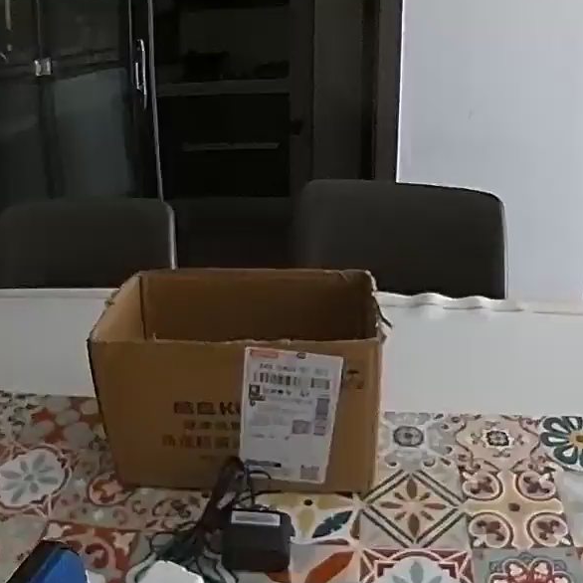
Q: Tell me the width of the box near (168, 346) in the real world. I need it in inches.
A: 9.2 in
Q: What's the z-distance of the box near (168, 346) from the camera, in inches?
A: 18.5 in
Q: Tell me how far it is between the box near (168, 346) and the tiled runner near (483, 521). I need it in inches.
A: 11.8 in
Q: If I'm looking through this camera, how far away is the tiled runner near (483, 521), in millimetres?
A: 509 mm
